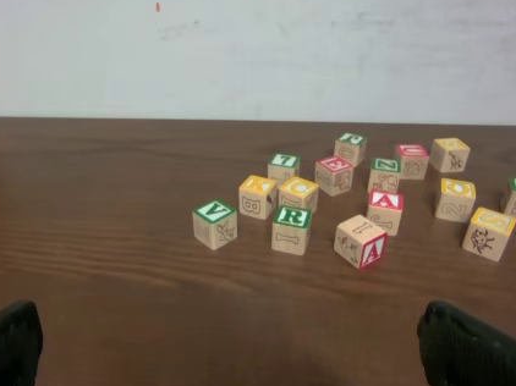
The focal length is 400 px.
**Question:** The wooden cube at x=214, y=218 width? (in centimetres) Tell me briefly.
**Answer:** The wooden cube at x=214, y=218 measures 3.9 cm across.

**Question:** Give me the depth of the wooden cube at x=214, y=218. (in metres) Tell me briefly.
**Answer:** From the lens, the wooden cube at x=214, y=218 is about 0.354 m away.

